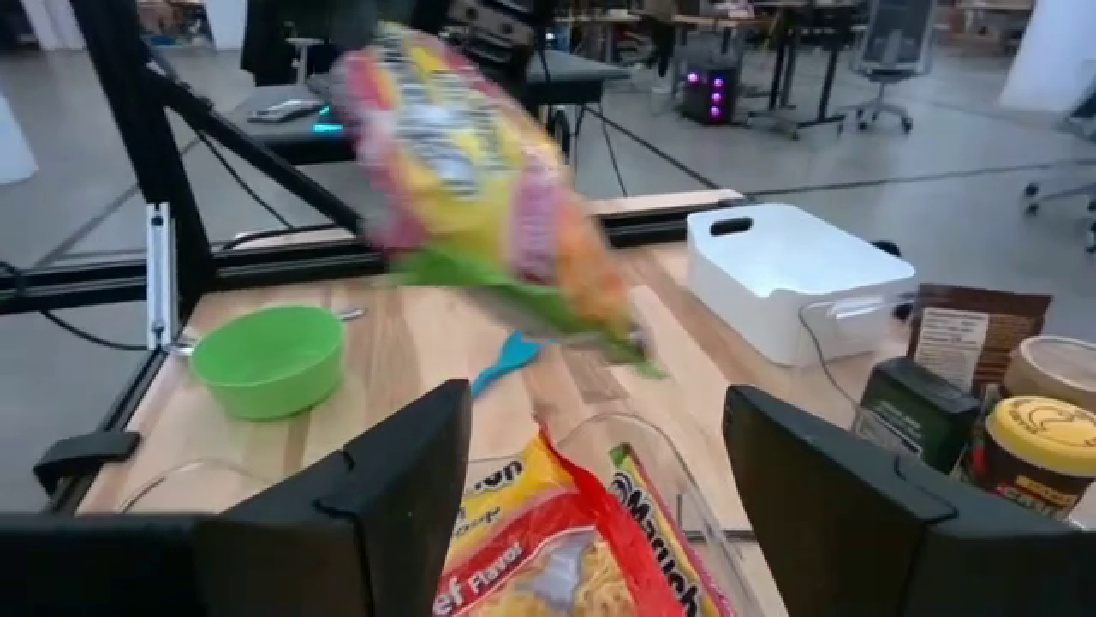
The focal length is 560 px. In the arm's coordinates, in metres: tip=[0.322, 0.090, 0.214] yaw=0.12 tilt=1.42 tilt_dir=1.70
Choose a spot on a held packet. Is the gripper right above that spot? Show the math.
Held packet: at (480, 189)
Going straight down, the gripper lands: below the image
Error right in the image ≈ -0.030 m
Error up in the image ≈ 0.070 m
Image right, in the arm's axes = (cos(yaw), sin(yaw)) = (cos(0.12), sin(0.12)) = (0.993, 0.120)
Image up, in the arm's axes = (-sin(yaw), cos(yaw)) = (-0.120, 0.993)
Move = error right * image right + error up * image up = -0.030 * (0.993, 0.120) + 0.070 * (-0.120, 0.993) = (-0.038, 0.066) m
Goal = tip + move = (0.322, 0.090) + (-0.038, 0.066) = (0.284, 0.156) m
Length of the move = sqrt((-0.038)^2 + 0.066^2) = 0.076 m
Lined up (within 0.02 m)? 0.076 >= 0.02, so no
